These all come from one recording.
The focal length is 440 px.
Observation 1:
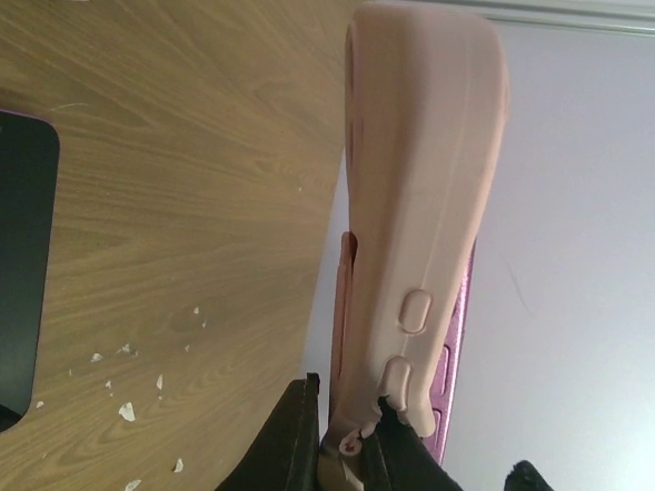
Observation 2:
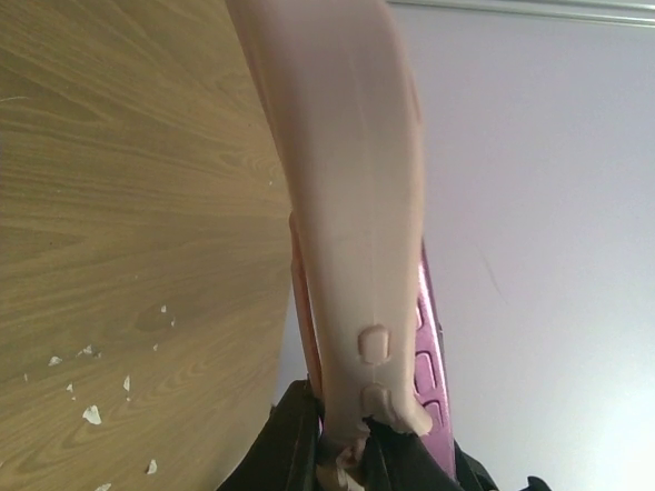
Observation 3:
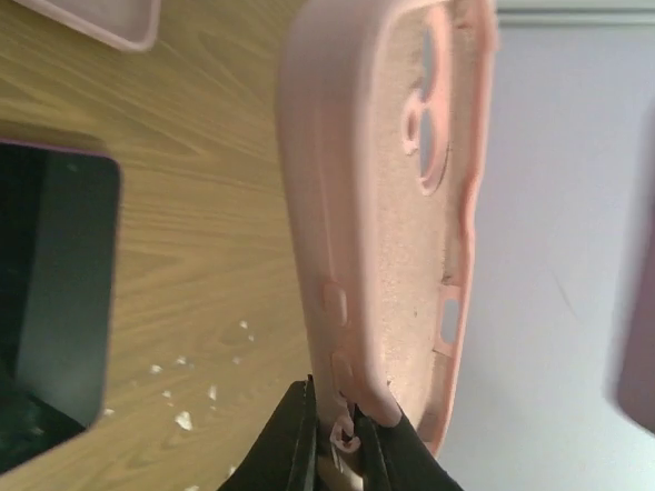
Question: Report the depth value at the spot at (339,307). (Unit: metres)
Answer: About 0.065 meters

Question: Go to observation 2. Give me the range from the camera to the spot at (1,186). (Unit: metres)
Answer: About 0.205 meters

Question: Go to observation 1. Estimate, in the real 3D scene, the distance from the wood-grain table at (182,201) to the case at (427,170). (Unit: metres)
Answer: About 0.281 meters

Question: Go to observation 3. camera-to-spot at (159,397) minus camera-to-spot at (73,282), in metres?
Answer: About 0.084 meters

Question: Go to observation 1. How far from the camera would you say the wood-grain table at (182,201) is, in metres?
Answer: About 0.312 meters

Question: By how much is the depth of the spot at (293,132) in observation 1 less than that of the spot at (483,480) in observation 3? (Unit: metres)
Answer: 0.229 meters

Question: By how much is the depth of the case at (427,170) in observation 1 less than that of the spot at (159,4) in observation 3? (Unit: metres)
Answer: 0.180 meters

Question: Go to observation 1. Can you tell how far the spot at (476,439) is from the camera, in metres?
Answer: About 0.700 meters

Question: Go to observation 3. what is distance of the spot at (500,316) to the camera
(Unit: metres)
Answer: About 0.690 meters

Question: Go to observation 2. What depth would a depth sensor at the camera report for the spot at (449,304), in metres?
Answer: About 0.703 meters

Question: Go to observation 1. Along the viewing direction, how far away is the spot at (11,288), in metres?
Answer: About 0.192 meters

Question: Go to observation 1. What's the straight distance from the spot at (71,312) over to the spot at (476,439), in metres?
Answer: About 0.663 meters

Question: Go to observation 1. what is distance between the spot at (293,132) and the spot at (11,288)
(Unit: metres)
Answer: About 0.332 meters

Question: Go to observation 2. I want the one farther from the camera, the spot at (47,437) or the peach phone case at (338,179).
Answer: The spot at (47,437)

